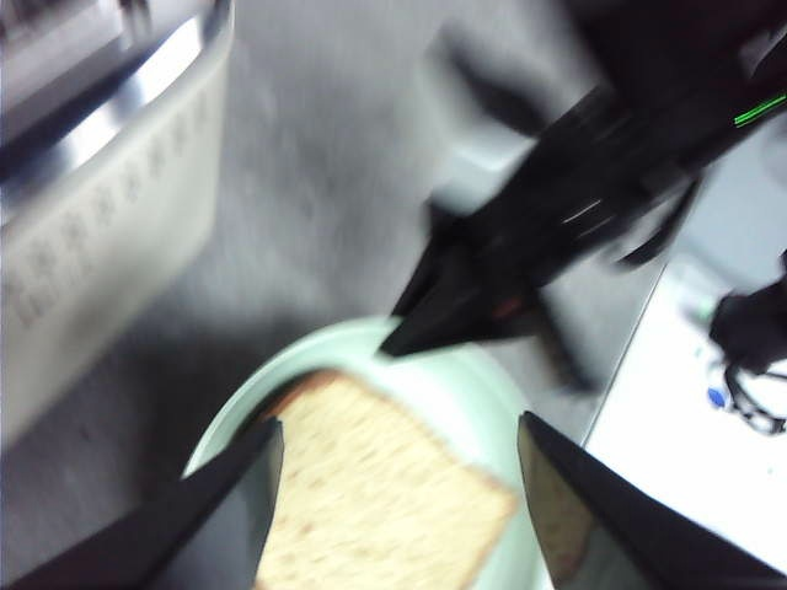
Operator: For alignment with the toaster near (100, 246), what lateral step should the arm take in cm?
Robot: 11.7 left
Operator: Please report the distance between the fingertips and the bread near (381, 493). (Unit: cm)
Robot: 12.8
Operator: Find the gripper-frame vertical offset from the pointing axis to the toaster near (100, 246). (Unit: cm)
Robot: 1.3 up
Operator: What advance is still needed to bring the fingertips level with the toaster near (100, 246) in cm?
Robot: 10.3
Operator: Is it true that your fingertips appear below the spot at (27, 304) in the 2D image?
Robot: yes
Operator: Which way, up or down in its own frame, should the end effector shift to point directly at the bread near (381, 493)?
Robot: down
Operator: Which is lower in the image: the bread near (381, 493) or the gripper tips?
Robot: the bread near (381, 493)
